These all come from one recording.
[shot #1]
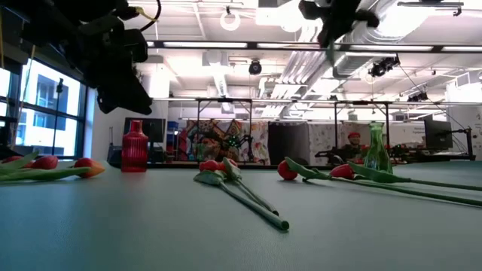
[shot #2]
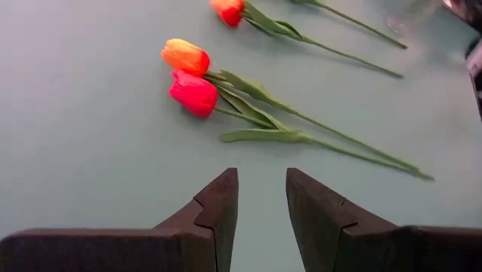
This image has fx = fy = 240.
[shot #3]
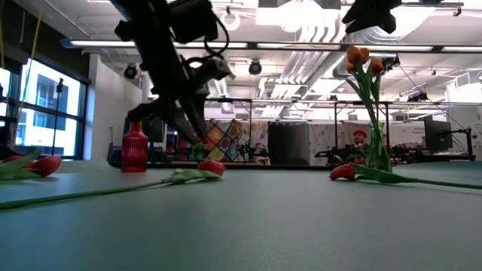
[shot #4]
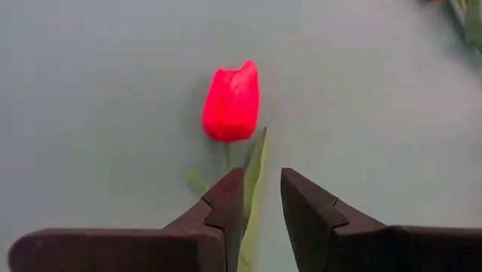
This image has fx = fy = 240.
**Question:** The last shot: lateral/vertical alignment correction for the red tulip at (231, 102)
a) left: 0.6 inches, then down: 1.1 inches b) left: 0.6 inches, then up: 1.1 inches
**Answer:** b

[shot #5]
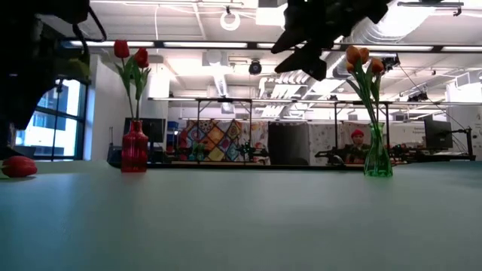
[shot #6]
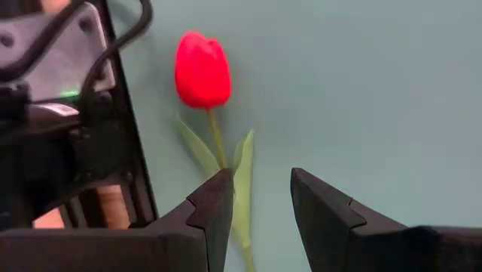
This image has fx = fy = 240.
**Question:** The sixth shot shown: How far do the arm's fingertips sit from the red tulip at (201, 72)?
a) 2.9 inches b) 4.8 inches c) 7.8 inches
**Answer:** a

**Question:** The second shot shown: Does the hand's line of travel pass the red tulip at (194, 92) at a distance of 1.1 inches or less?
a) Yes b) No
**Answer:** b

